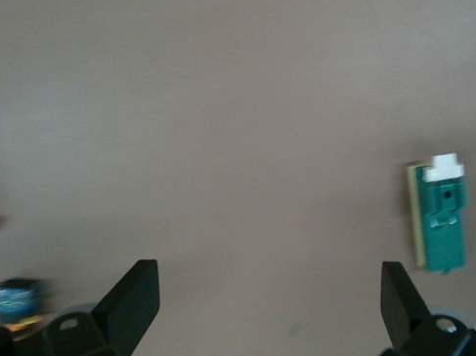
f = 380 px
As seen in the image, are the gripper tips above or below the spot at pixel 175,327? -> above
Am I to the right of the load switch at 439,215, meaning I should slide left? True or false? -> false
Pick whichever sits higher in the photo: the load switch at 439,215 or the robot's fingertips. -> the load switch at 439,215
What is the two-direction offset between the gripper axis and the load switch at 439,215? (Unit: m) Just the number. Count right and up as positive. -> (0.17, -0.04)
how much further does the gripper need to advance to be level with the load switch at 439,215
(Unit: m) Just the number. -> 0.25
